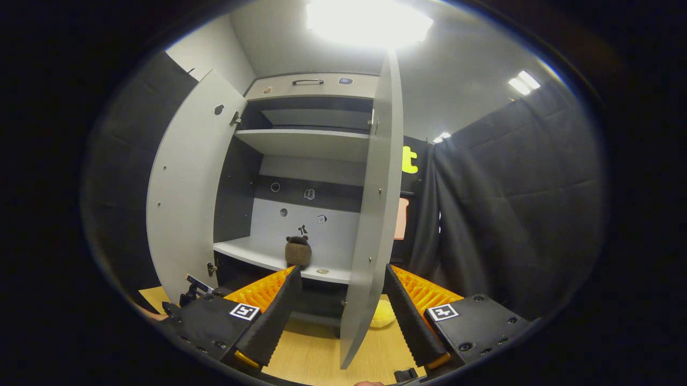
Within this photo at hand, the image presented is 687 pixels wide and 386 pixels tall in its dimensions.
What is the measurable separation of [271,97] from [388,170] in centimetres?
68.8

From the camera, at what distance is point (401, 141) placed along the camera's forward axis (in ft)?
0.59

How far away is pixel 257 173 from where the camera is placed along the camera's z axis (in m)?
0.79

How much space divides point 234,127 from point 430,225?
1.33 m

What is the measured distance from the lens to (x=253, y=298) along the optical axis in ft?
0.28

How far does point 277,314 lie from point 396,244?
1.09 m

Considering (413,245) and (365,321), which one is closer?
(365,321)

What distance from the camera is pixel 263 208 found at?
752 millimetres

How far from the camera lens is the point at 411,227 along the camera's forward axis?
3.627 feet

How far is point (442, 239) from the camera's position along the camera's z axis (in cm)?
103.6

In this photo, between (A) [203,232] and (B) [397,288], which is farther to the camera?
(A) [203,232]

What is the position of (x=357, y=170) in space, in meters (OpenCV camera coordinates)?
(0.058, -0.136, 0.767)

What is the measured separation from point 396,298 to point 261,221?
77.4 cm

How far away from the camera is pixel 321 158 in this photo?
764 mm

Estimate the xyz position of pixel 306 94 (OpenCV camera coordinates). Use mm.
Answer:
(-150, -461, 551)

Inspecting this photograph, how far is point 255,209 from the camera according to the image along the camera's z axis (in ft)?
2.47

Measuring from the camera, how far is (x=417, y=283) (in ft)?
0.36

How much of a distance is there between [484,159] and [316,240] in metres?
1.10

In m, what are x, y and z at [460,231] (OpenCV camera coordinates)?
(0.725, 0.244, 0.887)

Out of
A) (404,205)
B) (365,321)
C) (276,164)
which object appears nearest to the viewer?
(365,321)

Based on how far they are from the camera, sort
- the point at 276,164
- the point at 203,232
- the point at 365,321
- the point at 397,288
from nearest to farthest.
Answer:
the point at 397,288
the point at 365,321
the point at 203,232
the point at 276,164

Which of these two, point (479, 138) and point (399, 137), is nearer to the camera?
point (399, 137)

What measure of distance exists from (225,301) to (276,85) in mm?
839
